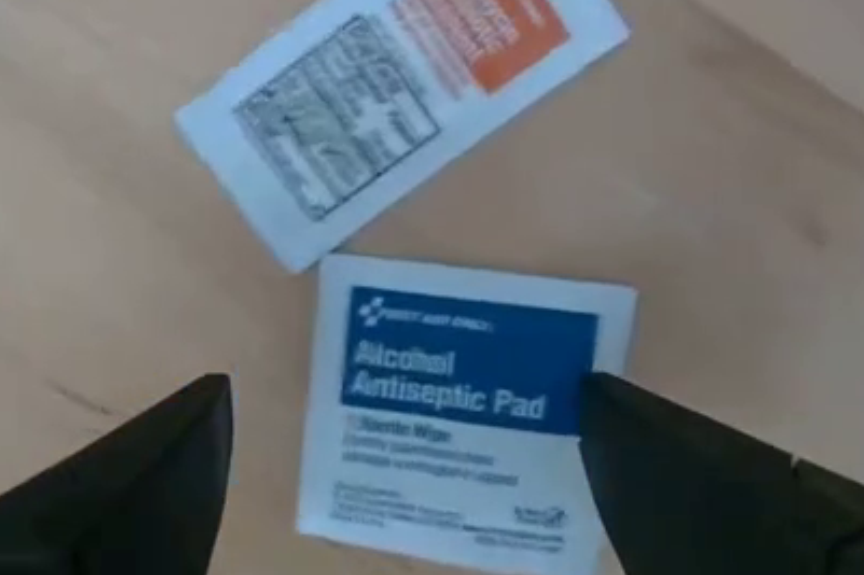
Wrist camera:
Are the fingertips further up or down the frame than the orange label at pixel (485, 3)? down
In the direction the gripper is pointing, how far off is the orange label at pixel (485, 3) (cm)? 1.7 centimeters
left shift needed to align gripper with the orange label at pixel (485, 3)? nope
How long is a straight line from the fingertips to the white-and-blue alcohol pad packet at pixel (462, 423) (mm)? 11 millimeters
